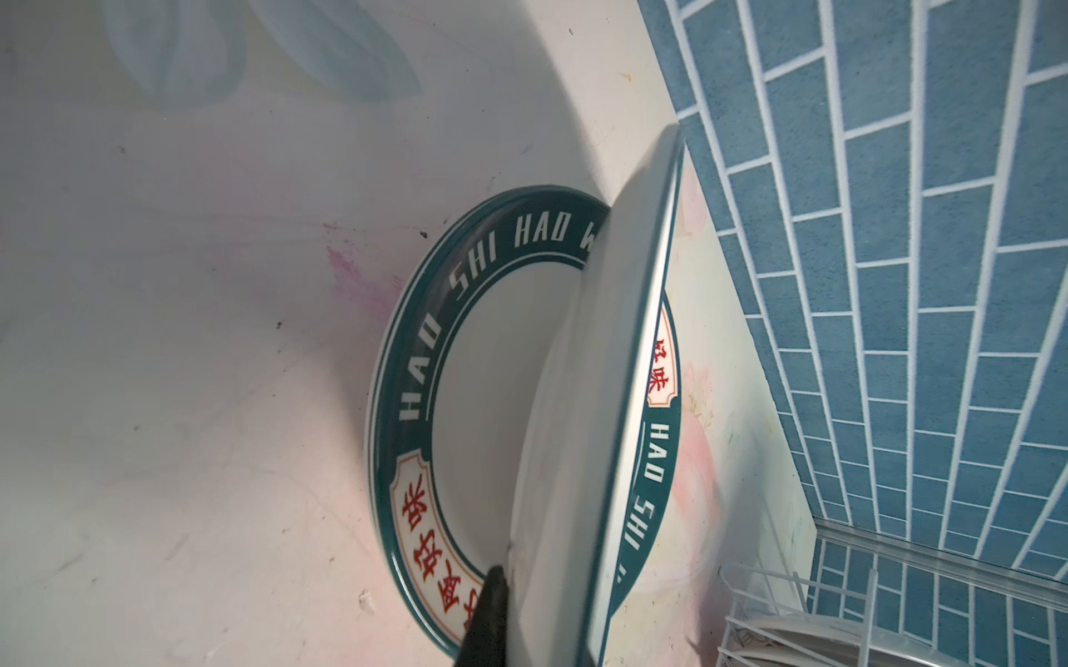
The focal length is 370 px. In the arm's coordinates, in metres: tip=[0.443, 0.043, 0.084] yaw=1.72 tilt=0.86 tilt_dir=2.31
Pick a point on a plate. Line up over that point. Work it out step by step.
Plate: pixel (491, 290)
Where the gripper would land: (418, 521)
Error right in the picture: about 0.040 m
Error up in the picture: about 0.078 m
Picture right, in the arm's axes = (cos(yaw), sin(yaw)) = (cos(1.72), sin(1.72)) = (-0.149, 0.989)
Picture up, in the arm's axes = (-sin(yaw), cos(yaw)) = (-0.989, -0.149)
Move = error right * picture right + error up * picture up = 0.040 * (-0.149, 0.989) + 0.078 * (-0.989, -0.149) = (-0.083, 0.028) m
Target = tip + move = (0.443, 0.043) + (-0.083, 0.028) = (0.360, 0.071) m
Distance to move = sqrt((-0.083)^2 + 0.028^2) = 0.088 m
Lined up before the move (within 0.02 m)? 0.088 >= 0.02, so no
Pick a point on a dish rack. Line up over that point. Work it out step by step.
Dish rack: pixel (743, 633)
Where the gripper would land: (418, 521)
Error right in the picture: about 0.318 m
Error up in the picture: about -0.187 m
Picture right, in the arm's axes = (cos(yaw), sin(yaw)) = (cos(1.72), sin(1.72)) = (-0.149, 0.989)
Picture up, in the arm's axes = (-sin(yaw), cos(yaw)) = (-0.989, -0.149)
Move = error right * picture right + error up * picture up = 0.318 * (-0.149, 0.989) + (-0.187) * (-0.989, -0.149) = (0.138, 0.342) m
Target = tip + move = (0.443, 0.043) + (0.138, 0.342) = (0.581, 0.385) m
Distance to move = sqrt(0.138^2 + 0.342^2) = 0.369 m
Lined up before the move (within 0.02 m)? 0.369 >= 0.02, so no
